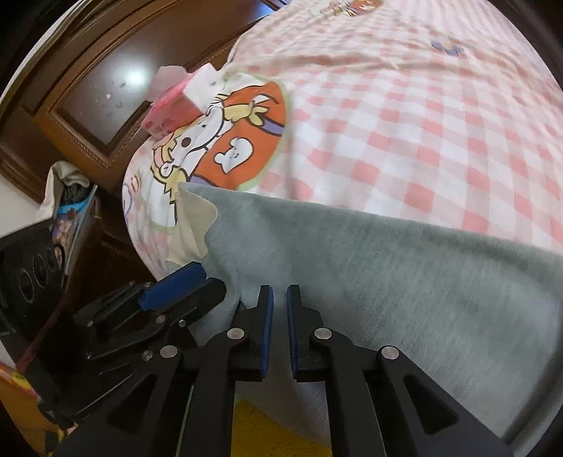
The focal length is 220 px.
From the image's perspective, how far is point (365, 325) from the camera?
0.299 ft

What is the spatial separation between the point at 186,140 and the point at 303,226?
0.23m

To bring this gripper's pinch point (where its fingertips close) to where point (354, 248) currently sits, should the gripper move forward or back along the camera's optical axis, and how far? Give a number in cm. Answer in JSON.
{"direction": "back", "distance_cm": 2.6}

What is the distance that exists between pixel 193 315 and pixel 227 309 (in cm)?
2.3

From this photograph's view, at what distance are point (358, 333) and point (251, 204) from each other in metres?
0.10

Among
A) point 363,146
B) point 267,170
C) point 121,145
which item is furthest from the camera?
point 121,145

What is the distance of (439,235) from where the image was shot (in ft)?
0.28

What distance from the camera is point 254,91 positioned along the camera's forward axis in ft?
0.80

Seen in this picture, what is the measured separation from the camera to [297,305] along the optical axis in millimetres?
99

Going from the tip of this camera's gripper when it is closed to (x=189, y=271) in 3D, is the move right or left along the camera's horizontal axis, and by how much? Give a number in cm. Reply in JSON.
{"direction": "left", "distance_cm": 6.8}

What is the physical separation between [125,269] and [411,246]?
397 mm

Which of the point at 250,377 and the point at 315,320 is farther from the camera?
the point at 315,320

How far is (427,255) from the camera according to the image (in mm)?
86

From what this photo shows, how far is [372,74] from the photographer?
0.564ft

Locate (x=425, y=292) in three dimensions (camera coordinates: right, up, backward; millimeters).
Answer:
(66, -26, -82)

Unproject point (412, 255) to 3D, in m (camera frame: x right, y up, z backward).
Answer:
(0.062, -0.009, -0.089)

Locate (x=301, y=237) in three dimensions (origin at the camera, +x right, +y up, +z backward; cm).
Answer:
(1.1, -0.1, -12.0)

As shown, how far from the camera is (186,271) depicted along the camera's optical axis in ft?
0.48

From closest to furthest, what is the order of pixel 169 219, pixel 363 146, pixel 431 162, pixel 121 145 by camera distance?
1. pixel 431 162
2. pixel 363 146
3. pixel 169 219
4. pixel 121 145

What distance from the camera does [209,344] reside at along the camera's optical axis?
7.0 cm

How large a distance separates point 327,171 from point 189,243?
12.0 centimetres

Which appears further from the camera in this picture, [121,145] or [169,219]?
[121,145]

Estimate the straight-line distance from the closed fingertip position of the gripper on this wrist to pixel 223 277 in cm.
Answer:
4.2

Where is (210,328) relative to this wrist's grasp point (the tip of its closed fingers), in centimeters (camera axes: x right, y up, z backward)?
(-4.9, -2.6, -0.2)

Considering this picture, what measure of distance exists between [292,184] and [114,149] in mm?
423

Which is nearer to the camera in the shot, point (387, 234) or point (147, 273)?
point (387, 234)

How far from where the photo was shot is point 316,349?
7.2 centimetres
